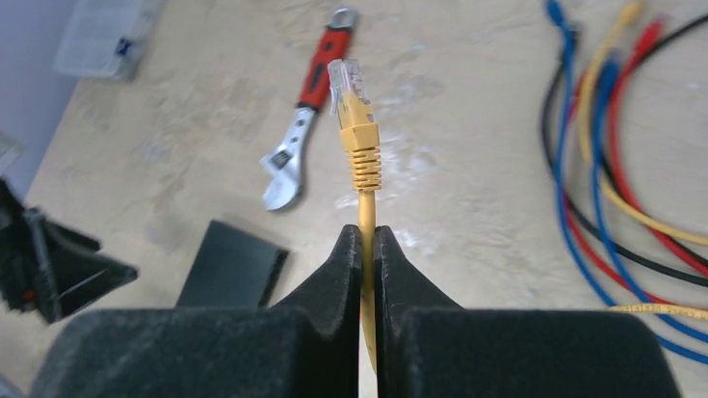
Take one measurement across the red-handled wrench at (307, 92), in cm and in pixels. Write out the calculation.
True span: about 24.9 cm
Edges: (270, 210), (332, 14)
Apparent span = sqrt((332 - 270)^2 + (210 - 14)^2) = 206 px
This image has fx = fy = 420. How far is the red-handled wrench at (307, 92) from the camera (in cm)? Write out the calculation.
Distance from the camera = focal length * true span / apparent span = 420 * 24.9 / 206 = 50.8 cm
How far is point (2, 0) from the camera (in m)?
0.601
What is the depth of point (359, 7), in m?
0.504
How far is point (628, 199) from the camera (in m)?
0.344
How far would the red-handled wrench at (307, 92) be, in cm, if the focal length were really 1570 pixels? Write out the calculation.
Distance from the camera = focal length * true span / apparent span = 1570 * 24.9 / 206 = 189.8 cm
